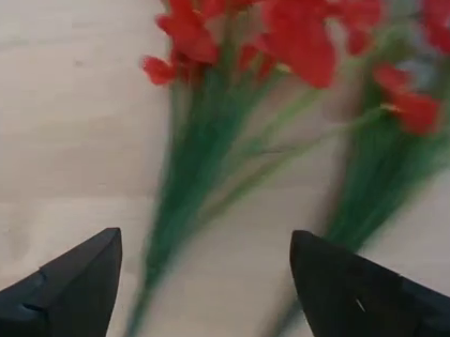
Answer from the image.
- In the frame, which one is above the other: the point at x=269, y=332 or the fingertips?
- the fingertips
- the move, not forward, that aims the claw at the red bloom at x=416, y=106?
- right by 10 centimeters / up by 3 centimeters
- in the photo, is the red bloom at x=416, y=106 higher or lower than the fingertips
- higher
